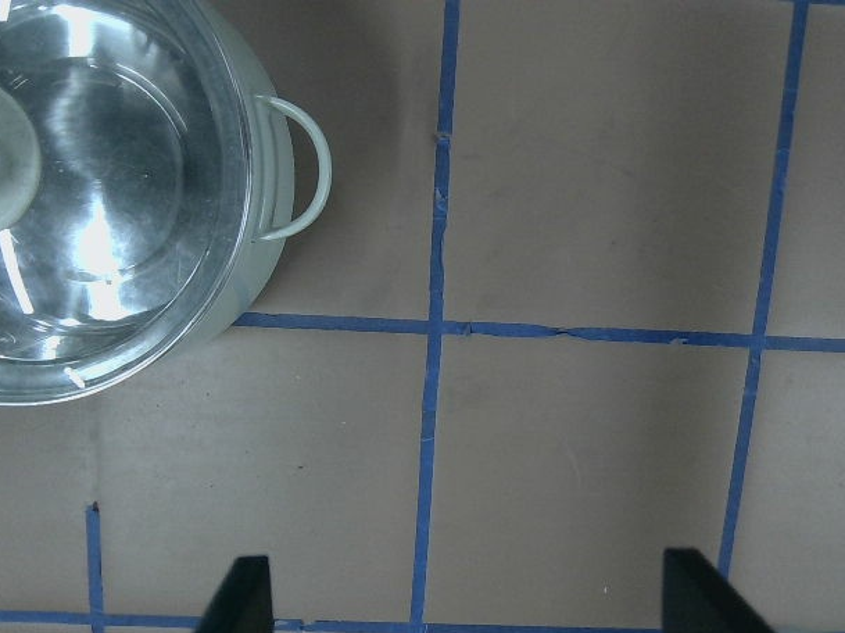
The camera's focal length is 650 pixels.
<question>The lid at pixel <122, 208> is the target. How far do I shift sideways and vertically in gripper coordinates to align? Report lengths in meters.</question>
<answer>Left: 0.187 meters, up: 0.106 meters</answer>
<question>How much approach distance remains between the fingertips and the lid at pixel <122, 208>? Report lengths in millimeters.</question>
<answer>Around 237 millimeters</answer>
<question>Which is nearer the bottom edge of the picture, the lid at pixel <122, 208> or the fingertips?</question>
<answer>The fingertips</answer>
